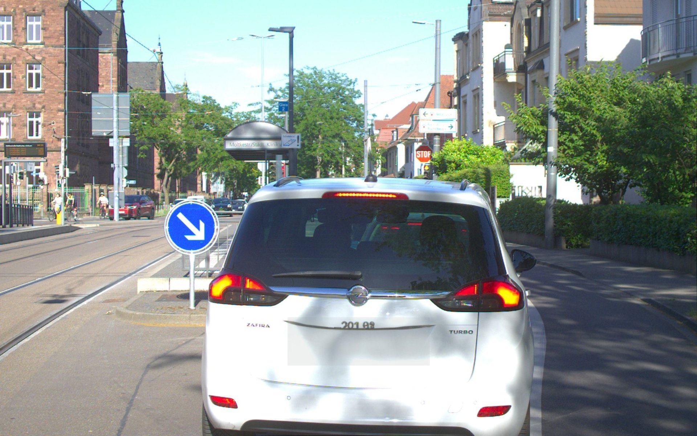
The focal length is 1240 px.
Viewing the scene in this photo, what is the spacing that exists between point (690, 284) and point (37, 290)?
11.2m

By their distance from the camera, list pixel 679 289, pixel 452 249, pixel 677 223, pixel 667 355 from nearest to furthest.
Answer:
pixel 452 249
pixel 667 355
pixel 679 289
pixel 677 223

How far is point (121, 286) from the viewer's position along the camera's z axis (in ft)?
68.1

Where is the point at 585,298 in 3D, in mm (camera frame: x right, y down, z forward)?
(3717, 1307, 19366)

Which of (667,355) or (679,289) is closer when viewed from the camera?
(667,355)

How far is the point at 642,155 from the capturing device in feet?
99.1

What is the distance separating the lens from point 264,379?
636 cm

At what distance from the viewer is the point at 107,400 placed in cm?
931

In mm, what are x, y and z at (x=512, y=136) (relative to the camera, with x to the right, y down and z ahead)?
(8966, -4101, 66977)

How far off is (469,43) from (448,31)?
1664cm

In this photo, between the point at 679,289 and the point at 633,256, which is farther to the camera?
the point at 633,256

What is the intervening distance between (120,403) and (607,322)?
8.25 m

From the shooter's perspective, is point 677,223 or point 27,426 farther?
point 677,223

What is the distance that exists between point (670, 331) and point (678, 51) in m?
25.5

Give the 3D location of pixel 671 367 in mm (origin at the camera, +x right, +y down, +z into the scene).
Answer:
(3054, 1440, 11683)

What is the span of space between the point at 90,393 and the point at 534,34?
56426 mm

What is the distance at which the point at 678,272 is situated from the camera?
2434 cm

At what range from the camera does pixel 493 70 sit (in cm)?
6727

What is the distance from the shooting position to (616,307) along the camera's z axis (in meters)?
18.0

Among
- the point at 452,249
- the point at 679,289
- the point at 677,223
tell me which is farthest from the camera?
the point at 677,223

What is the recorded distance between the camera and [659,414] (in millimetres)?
9163

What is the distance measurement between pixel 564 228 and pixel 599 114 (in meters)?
5.29

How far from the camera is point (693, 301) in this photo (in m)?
18.1
